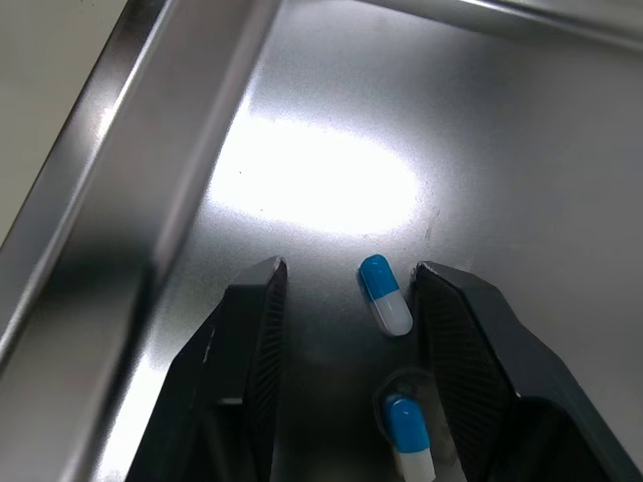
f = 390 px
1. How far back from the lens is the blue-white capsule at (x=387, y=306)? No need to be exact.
approximately 10 centimeters
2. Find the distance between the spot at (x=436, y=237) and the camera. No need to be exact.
approximately 11 centimeters
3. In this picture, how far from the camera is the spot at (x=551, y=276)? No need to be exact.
approximately 11 centimeters
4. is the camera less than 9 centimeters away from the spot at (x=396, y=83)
no
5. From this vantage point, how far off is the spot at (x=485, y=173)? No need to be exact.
approximately 11 centimeters
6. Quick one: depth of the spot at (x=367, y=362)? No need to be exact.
approximately 10 centimeters
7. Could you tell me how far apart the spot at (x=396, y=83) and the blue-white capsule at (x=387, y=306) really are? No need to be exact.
approximately 7 centimeters
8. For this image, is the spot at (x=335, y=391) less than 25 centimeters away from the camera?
yes
